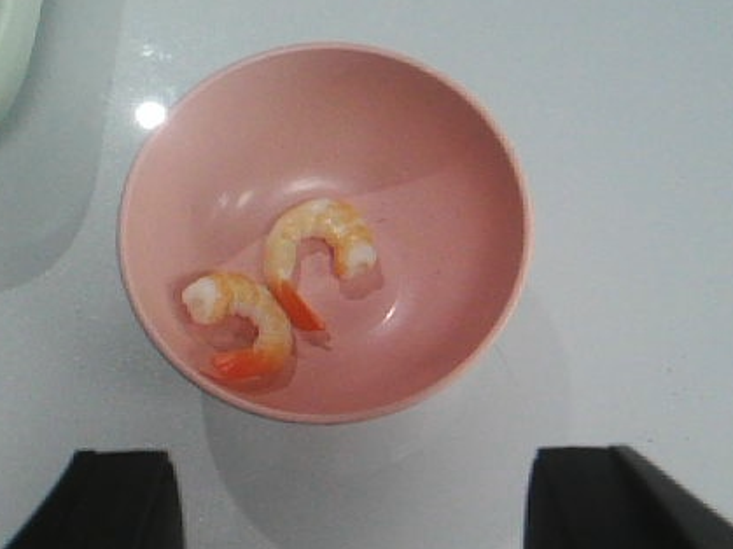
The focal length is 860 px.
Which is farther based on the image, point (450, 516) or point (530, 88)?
point (530, 88)

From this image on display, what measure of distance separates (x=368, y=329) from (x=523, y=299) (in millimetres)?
64

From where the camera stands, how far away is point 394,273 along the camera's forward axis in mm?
328

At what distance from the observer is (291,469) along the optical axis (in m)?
0.316

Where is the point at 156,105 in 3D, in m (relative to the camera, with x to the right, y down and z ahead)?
(-0.090, -0.072, 0.368)

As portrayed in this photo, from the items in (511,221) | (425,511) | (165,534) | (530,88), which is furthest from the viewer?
(530,88)

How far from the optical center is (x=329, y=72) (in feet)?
1.025

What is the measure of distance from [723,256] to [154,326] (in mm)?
222

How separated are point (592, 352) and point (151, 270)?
0.550 feet

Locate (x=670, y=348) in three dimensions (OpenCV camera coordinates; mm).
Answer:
(116, 28, 334)

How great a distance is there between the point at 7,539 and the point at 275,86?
0.189 meters

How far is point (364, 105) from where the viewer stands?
1.049 feet

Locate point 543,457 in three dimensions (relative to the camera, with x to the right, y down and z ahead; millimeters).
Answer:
(23, 23, 111)

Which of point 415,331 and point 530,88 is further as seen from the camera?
point 530,88

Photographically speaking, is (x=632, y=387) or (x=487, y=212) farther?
(x=632, y=387)

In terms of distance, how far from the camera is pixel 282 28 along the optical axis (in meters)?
0.383

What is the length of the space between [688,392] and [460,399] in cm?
8.5

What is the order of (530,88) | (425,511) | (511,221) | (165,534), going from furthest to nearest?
(530,88)
(425,511)
(511,221)
(165,534)

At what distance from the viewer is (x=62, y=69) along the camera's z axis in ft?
1.222

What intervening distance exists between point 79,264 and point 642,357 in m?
0.223

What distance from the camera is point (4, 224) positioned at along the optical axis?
0.347 meters

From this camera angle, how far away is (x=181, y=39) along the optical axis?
38.0 centimetres

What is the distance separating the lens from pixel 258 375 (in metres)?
0.299
